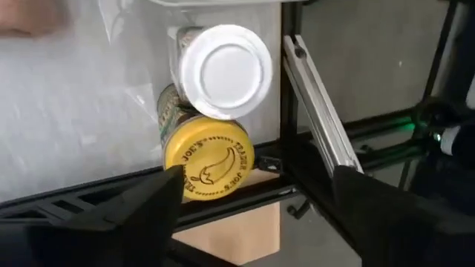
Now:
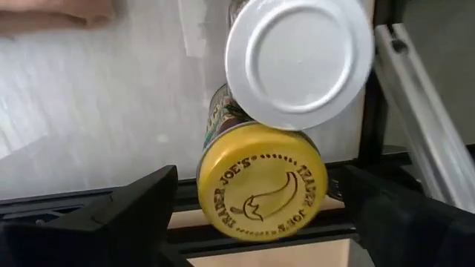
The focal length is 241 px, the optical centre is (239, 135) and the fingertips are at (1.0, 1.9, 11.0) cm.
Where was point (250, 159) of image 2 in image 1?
[202, 141]
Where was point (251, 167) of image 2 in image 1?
[203, 146]
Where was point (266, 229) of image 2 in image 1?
[216, 190]
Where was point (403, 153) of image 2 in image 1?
[309, 131]
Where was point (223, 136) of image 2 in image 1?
[181, 127]
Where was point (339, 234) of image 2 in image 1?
[273, 198]
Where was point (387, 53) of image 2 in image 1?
[292, 57]
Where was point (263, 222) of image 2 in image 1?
[213, 185]
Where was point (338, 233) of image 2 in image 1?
[273, 198]
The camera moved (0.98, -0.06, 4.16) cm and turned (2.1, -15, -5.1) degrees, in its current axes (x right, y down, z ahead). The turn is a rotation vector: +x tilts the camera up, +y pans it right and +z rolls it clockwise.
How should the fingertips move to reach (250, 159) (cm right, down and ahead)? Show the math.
Match in image 1: (202, 141)
Lens distortion: small
Without the rotation = (202, 141) rotated by (-2.1, 15, 5.1) degrees = (265, 149)
Disparity in x = 265 − 250 = 15 px
Pixels from centre = 265 − 239 = 26 px
Depth = (focal length × move right − pixels from centre × move ahead) / disparity = (241 × 0.98 − 26 × 4.16) / 15 = (236.18 − 108.16) / 15 = 128.02 / 15 = 8.5 cm
Right of the camera = (x − centre x) × depth / focal length = (250 − 239) × 8.5 / 241 = 0.4 cm
Down from the camera = (y − centre y) × depth / focal length = (159 − 135) × 8.5 / 241 = 0.8 cm
From the fingertips = (right, down, depth) − fingertips = (0.4, 0.8, 8.5) − (1.0, 1.9, 11.0) = (-0.6, -1.1, -2.5) cm
Is that point where the fingertips would close? no
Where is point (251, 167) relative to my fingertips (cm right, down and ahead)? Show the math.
Match in image 1: (203, 146)
Lens distortion: small
Without the rotation = (203, 146) rotated by (-2.1, 15, 5.1) degrees = (265, 154)
Disparity in x = 265 − 251 = 14 px
Pixels from centre = 265 − 239 = 26 px
Depth = (focal length × move right − pixels from centre × move ahead) / disparity = (241 × 0.98 − 26 × 4.16) / 14 = (236.18 − 108.16) / 14 = 128.02 / 14 = 9.1 cm
Right of the camera = (x − centre x) × depth / focal length = (251 − 239) × 9.1 / 241 = 0.5 cm
Down from the camera = (y − centre y) × depth / focal length = (167 − 135) × 9.1 / 241 = 1.2 cm
From the fingertips = (right, down, depth) − fingertips = (0.5, 1.2, 9.1) − (1.0, 1.9, 11.0) = (-0.5, -0.7, -1.9) cm
Is that point where the fingertips would close? maybe
